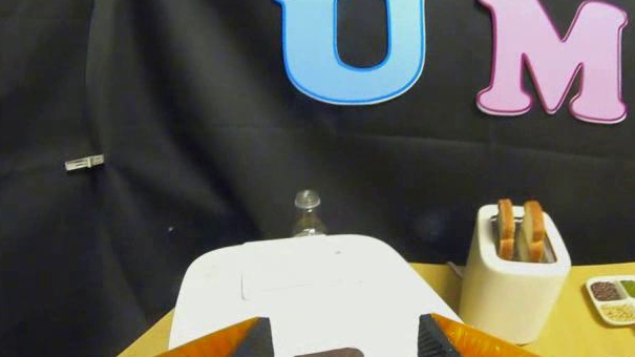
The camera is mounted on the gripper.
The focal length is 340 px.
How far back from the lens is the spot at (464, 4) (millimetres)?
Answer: Roughly 515 mm.
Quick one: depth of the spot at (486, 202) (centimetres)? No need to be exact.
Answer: Approximately 63 cm.
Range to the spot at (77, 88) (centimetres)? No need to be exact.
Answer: 66 cm.
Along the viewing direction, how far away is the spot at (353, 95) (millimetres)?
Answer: I'd estimate 627 mm.
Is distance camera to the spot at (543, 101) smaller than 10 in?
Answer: no
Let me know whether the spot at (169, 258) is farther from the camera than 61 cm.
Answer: yes
